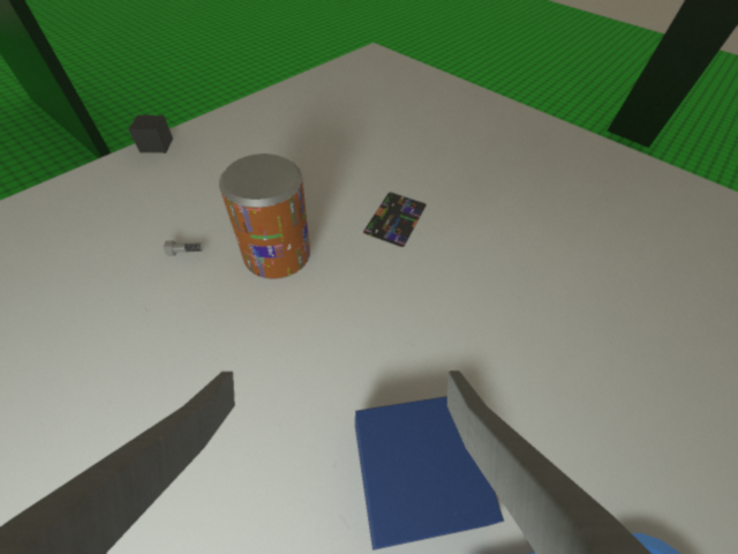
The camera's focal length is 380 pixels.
Does the cube at (151, 134) appear closer to the camera than pixel (661, 317) in this picture? Yes or no?
Answer: no
Figure out whether the bolt at (180, 247) or the box at (420, 474) is nearer the camera.
Answer: the box
I'd like the distance from the camera to the card at (394, 219).
Answer: 470 millimeters
